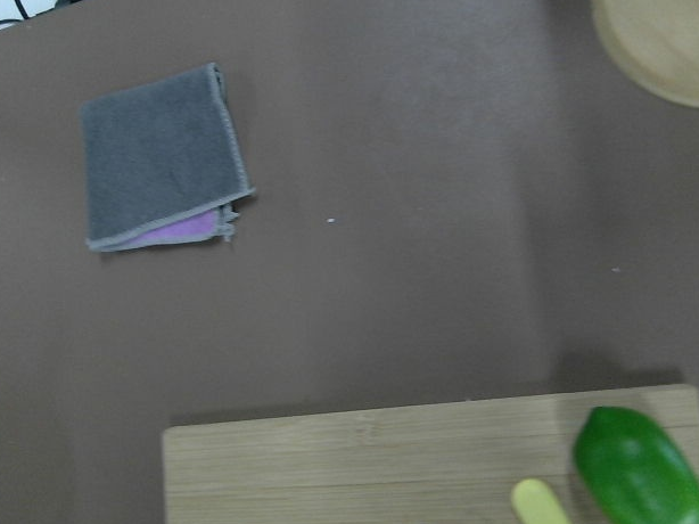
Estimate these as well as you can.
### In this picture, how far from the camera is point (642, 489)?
Roughly 247 mm.

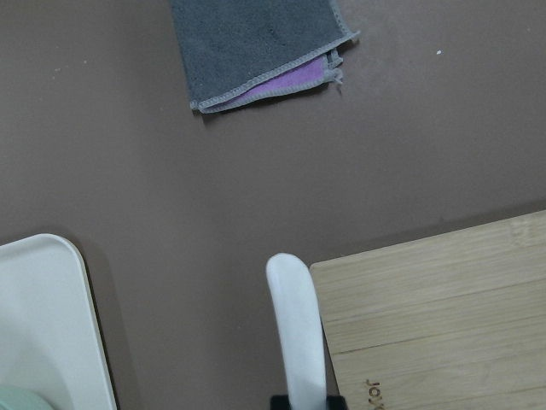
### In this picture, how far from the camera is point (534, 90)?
Roughly 276 mm.

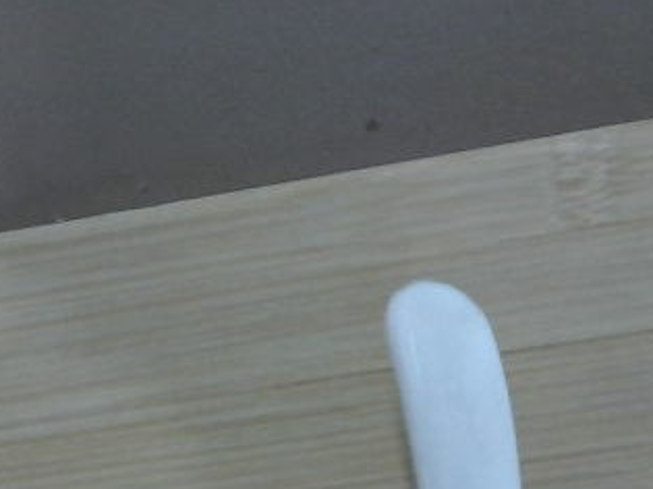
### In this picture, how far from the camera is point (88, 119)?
Roughly 224 mm.

